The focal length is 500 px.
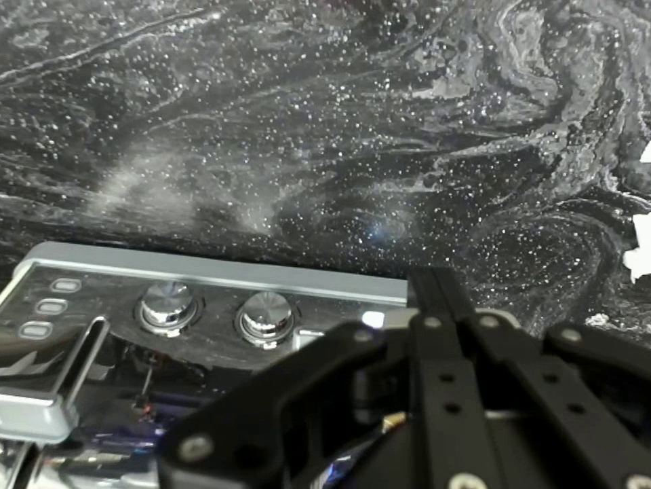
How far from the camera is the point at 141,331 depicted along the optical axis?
0.914 feet

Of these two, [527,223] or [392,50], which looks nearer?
[392,50]

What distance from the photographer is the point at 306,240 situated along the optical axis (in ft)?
1.055

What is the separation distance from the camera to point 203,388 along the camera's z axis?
26.0 centimetres

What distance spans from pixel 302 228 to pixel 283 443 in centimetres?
22.9

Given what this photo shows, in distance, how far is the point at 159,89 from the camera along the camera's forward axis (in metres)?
0.268

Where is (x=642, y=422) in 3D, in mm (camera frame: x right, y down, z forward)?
(68, 38, 105)

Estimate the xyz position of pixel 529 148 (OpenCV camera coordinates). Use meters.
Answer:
(0.113, -0.053, 0.272)

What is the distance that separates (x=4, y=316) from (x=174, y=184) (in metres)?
0.117

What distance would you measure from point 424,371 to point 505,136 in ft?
0.675

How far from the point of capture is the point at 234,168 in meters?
0.293

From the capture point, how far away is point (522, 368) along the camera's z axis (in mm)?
99

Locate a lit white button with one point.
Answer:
(373, 319)

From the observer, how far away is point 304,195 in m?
0.301

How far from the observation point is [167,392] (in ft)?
0.839

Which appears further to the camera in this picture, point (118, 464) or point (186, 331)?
point (186, 331)

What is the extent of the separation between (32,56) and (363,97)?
173 mm

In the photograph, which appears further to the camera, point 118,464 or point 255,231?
point 255,231
